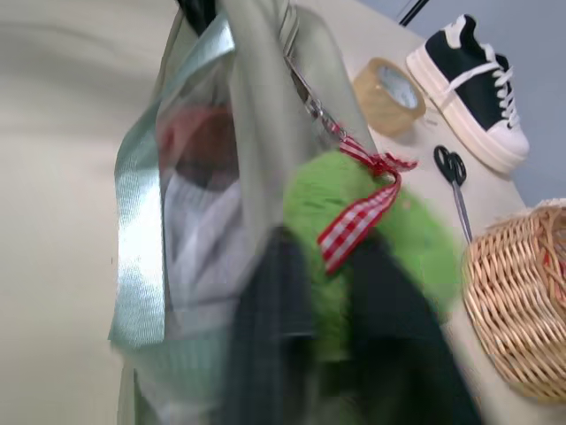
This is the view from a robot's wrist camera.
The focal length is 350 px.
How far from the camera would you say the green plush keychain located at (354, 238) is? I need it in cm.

7.8 cm

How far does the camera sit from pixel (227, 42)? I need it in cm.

14.5 cm

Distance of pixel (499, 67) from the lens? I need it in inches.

21.4 in

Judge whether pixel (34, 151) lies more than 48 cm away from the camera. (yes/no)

no

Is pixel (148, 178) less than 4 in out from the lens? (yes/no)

no

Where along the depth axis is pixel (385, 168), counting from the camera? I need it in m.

0.103 m

